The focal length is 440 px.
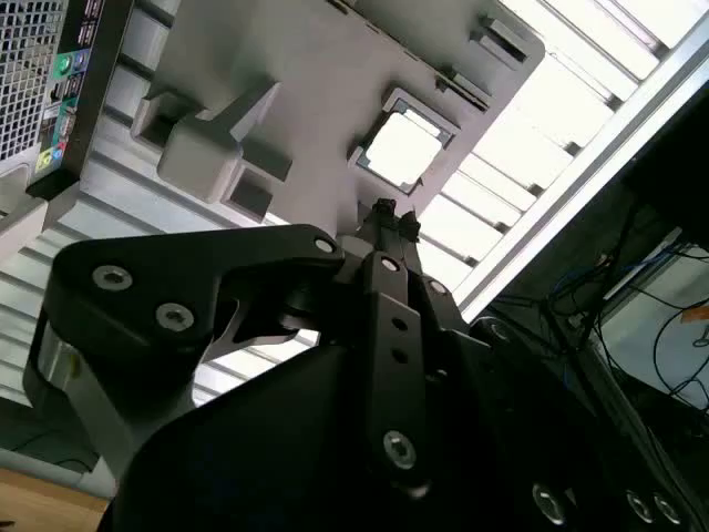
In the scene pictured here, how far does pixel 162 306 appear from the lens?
7.4 cm

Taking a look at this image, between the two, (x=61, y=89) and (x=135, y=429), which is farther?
(x=61, y=89)

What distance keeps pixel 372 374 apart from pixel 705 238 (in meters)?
1.214

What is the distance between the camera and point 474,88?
0.280 m

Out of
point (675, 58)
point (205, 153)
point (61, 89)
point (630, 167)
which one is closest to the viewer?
point (205, 153)

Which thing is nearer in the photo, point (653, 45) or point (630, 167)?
point (653, 45)

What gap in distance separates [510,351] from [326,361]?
0.174 ft

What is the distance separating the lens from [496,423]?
3.03 inches

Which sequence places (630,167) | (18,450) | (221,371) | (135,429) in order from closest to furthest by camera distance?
(135,429) < (221,371) < (18,450) < (630,167)

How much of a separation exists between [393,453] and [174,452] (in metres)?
0.030

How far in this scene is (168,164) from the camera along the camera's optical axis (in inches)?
7.43

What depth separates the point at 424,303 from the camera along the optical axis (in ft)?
0.395

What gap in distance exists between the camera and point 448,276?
393mm

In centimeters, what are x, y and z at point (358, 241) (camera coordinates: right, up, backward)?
(0.2, 0.7, -14.2)

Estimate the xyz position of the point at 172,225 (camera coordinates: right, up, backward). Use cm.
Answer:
(-15.2, 3.3, -37.1)

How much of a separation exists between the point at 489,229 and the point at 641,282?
3.666 ft

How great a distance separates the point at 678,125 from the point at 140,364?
144.9 centimetres

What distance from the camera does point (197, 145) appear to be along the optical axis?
18.4 cm

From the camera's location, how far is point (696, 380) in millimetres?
1430

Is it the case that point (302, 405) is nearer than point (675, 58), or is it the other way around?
point (302, 405)

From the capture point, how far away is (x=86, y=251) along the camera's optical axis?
0.077 m

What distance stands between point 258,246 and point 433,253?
293 mm

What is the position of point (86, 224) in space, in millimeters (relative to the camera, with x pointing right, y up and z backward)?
(-226, 34, -371)
